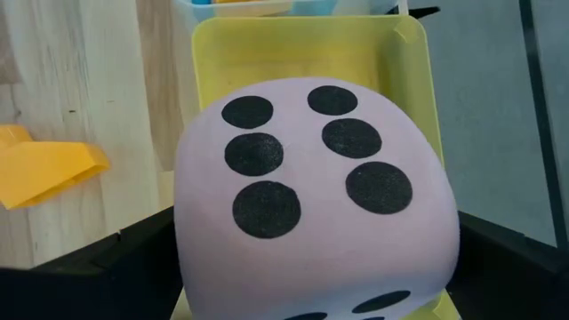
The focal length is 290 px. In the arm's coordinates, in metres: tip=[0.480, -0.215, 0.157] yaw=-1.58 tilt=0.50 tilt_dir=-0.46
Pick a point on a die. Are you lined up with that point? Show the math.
Die: at (310, 213)
Going straight down, the gripper lands at: (312, 210)
Offset right in the image ~ -0.013 m
Offset up in the image ~ 0.002 m
Image right, in the arm's axes = (cos(yaw), sin(yaw)) = (cos(-1.58), sin(-1.58)) = (-0.009, -1.000)
Image up, in the arm's axes = (-sin(yaw), cos(yaw)) = (1.000, -0.009)
Move = offset right * image right + offset up * image up = -0.013 * (-0.009, -1.000) + 0.002 * (1.000, -0.009) = (0.002, 0.013) m
Target = tip + move = (0.480, -0.215) + (0.002, 0.013) = (0.482, -0.202) m
Distance to move = sqrt(0.002**2 + 0.013**2) = 0.013 m
Lined up (within 0.02 m)? 0.013 < 0.02, so yes
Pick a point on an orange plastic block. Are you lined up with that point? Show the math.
Orange plastic block: at (44, 169)
Going straight down, the gripper lands at: (312, 210)
Offset right in the image ~ -0.155 m
Offset up in the image ~ 0.021 m
Image right, in the arm's axes = (cos(yaw), sin(yaw)) = (cos(-1.58), sin(-1.58)) = (-0.009, -1.000)
Image up, in the arm's axes = (-sin(yaw), cos(yaw)) = (1.000, -0.009)
Move = offset right * image right + offset up * image up = -0.155 * (-0.009, -1.000) + 0.021 * (1.000, -0.009) = (0.022, 0.155) m
Target = tip + move = (0.480, -0.215) + (0.022, 0.155) = (0.502, -0.060) m
Distance to move = sqrt(0.022**2 + 0.155**2) = 0.157 m
Lined up (within 0.02 m)? 0.157 >= 0.02, so no
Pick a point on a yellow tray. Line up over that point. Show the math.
Yellow tray: at (266, 53)
Going straight down, the gripper lands at: (312, 210)
Offset right in the image ~ 0.006 m (measured parallel to the ground, though from here the point appears left of the landing spot)
Offset up in the image ~ 0.129 m
Image right, in the arm's axes = (cos(yaw), sin(yaw)) = (cos(-1.58), sin(-1.58)) = (-0.009, -1.000)
Image up, in the arm's axes = (-sin(yaw), cos(yaw)) = (1.000, -0.009)
Move = offset right * image right + offset up * image up = 0.006 * (-0.009, -1.000) + 0.129 * (1.000, -0.009) = (0.129, -0.007) m
Target = tip + move = (0.480, -0.215) + (0.129, -0.007) = (0.609, -0.222) m
Distance to move = sqrt(0.129**2 + (-0.007)**2) = 0.129 m
Already lined up (within 0.02 m)? 0.129 >= 0.02, so no
